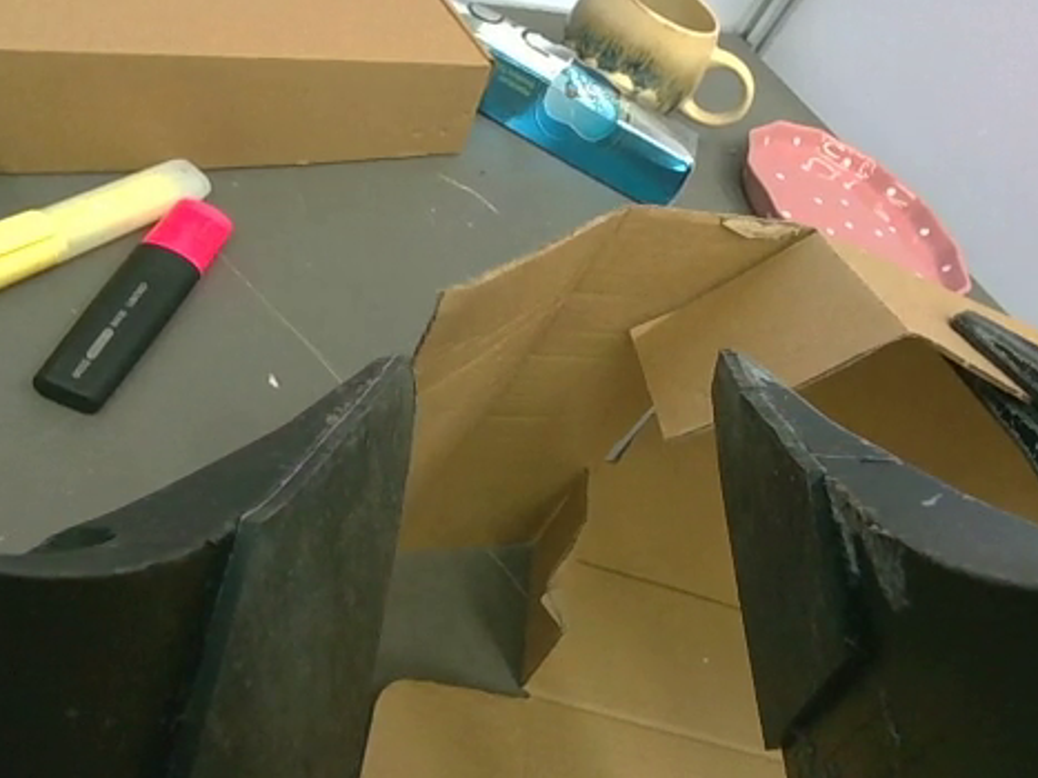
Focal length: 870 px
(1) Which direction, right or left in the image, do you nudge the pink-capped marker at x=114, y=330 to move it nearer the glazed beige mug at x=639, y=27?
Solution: right
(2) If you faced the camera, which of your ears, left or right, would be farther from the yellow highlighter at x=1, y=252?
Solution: left
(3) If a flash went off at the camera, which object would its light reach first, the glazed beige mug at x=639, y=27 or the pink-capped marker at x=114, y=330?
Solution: the pink-capped marker
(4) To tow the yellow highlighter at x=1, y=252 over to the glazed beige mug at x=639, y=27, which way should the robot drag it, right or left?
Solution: right
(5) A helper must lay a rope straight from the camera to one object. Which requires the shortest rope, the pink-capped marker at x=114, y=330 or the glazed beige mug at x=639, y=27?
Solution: the pink-capped marker
